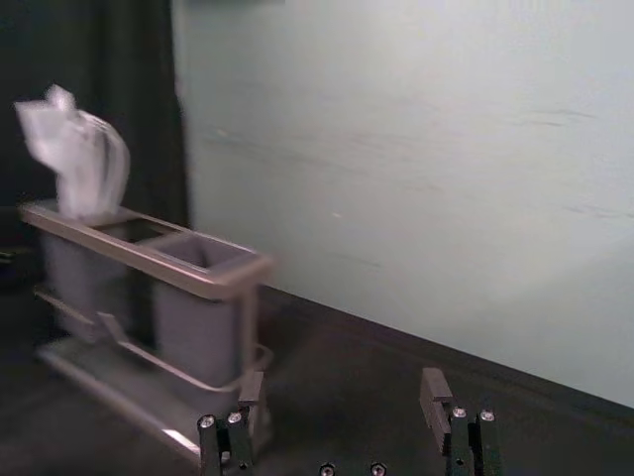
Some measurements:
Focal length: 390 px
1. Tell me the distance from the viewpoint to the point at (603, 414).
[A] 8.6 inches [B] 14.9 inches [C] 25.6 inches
[B]
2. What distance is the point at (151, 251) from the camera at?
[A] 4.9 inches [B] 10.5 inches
[B]
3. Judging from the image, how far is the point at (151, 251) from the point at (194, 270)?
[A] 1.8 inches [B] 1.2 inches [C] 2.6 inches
[A]
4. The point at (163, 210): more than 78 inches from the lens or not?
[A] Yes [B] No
[B]
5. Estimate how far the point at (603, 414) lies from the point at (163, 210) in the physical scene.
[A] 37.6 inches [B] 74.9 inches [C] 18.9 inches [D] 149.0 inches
[A]
